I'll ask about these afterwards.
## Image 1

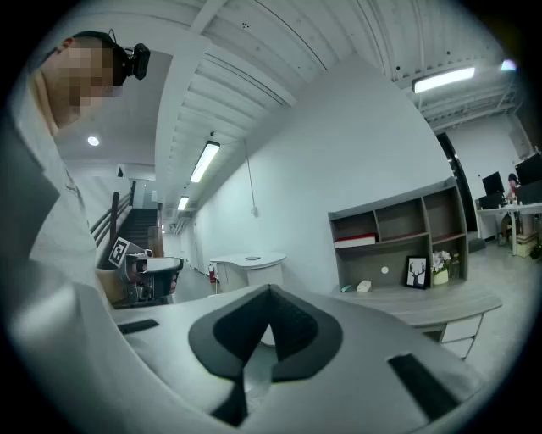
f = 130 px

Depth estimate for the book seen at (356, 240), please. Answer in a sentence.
The book seen at (356, 240) sits 69.6 cm from the camera.
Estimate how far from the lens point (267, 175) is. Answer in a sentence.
From where the picture was taken, point (267, 175) is about 154.2 cm away.
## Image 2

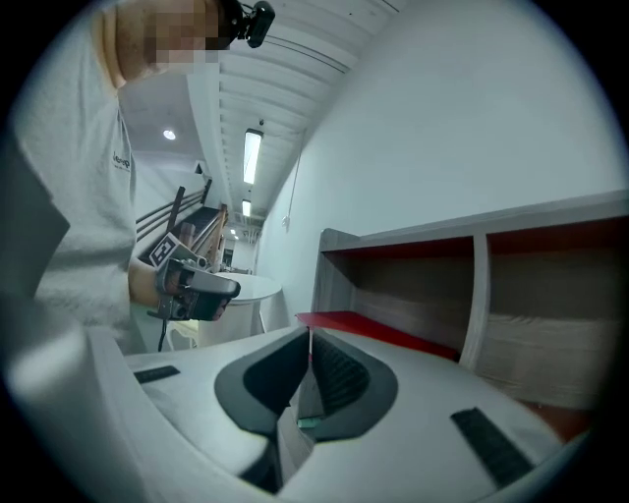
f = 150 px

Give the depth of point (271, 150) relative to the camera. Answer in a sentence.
The range from the camera to point (271, 150) is 193.6 cm.
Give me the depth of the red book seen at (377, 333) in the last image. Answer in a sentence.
The camera is separated from the red book seen at (377, 333) in the last image by 24.5 cm.
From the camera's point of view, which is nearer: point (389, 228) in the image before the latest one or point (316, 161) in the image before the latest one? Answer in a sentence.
Comparing how far point (389, 228) in the image before the latest one and point (316, 161) in the image before the latest one are from the camera, the nearer is point (389, 228) in the image before the latest one.
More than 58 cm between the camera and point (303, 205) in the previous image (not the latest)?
yes
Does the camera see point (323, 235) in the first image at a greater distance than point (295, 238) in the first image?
no
